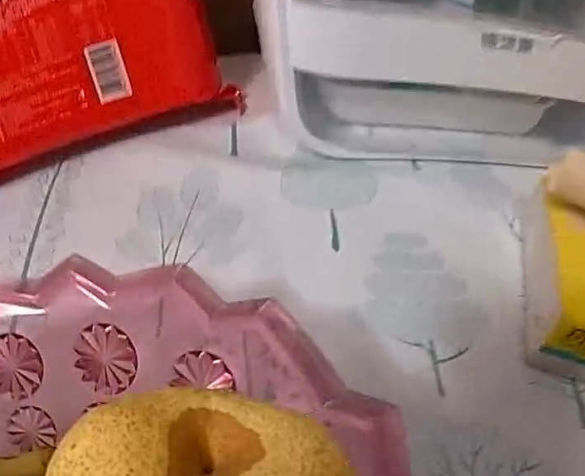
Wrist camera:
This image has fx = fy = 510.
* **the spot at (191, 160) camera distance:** 0.34 metres.
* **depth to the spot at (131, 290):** 0.18 metres.
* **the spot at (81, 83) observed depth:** 0.31 metres.
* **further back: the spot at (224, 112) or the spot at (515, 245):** The spot at (224, 112).
